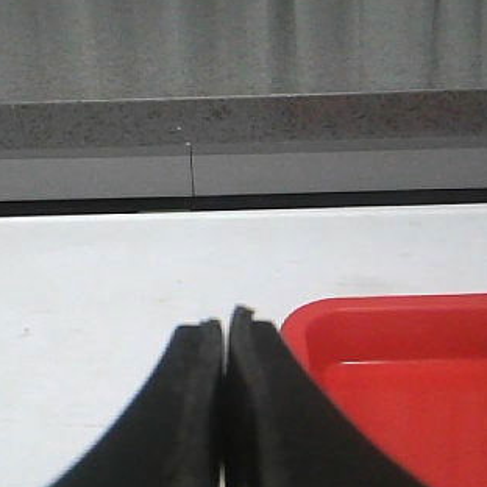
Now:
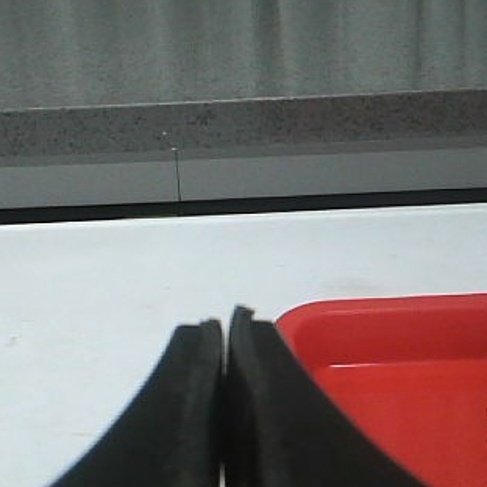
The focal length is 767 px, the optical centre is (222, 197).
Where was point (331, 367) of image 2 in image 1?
[342, 364]
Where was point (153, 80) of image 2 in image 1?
[169, 75]
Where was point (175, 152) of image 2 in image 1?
[189, 146]
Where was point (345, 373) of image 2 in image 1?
[356, 370]
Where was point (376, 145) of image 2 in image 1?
[391, 144]
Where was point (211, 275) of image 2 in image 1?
[223, 270]
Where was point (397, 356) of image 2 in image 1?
[408, 354]
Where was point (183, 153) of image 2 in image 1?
[197, 148]
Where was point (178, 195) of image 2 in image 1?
[193, 190]
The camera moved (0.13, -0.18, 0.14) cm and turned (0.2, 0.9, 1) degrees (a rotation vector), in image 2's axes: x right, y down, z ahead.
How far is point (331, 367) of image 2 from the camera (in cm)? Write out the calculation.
Same point in image 1: (342, 364)
Lens distortion: small
With the camera's turn undone = (342, 364) rotated by (-0.2, -0.9, -1) degrees = (333, 364)
Disparity in y = 364 - 367 = -3 px, too small to triangulate
Depth ≈ 43.1 cm
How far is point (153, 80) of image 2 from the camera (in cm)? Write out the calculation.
Same point in image 1: (169, 75)
Lens distortion: small
With the camera's turn undone = (169, 75) rotated by (-0.2, -0.9, -1) degrees = (155, 79)
Disparity in x = 155 - 153 = 2 px, too small to triangulate
Depth ≈ 65.6 cm
